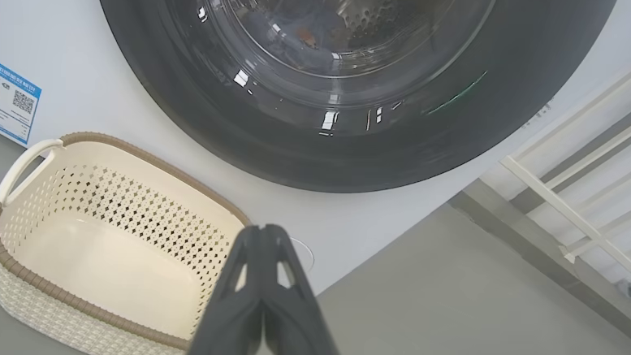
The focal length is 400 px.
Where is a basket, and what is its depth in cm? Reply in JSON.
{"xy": [109, 232], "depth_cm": 54.8}
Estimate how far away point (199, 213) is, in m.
0.545
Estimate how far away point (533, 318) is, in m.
1.164
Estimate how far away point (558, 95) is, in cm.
40.8
